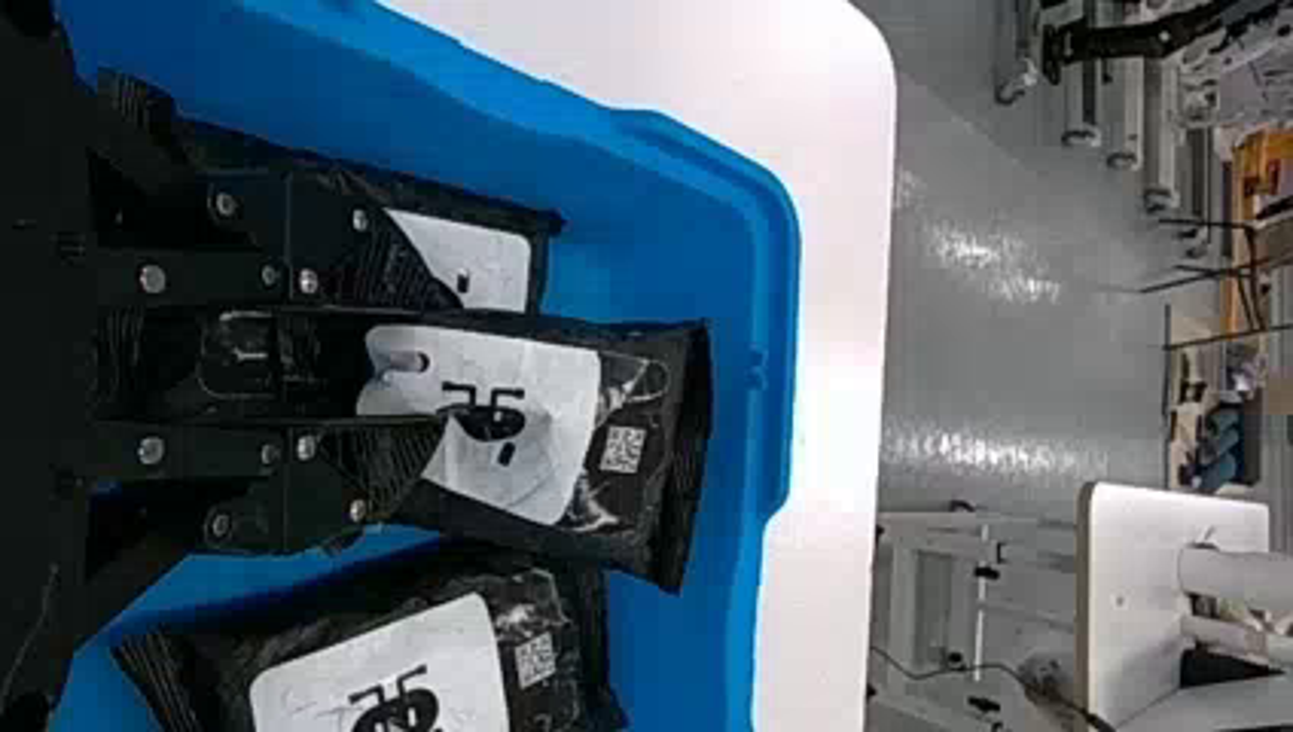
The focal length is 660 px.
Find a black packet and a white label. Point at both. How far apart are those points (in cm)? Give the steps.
Black packet: pixel (443, 642), depth ≈ 20.4 cm
White label: pixel (410, 678), depth ≈ 19.7 cm
Offset across the image ≈ 1.1 cm
Depth offset = 20.4 - 19.7 = 0.7 cm
Straight-line distance = sqrt(offset across the image^2 + depth offset^2) = sqrt(1.1^2 + 0.7^2) = 1.3 cm
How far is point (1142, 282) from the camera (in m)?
3.394
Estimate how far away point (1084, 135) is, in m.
2.691
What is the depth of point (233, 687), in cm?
17.0
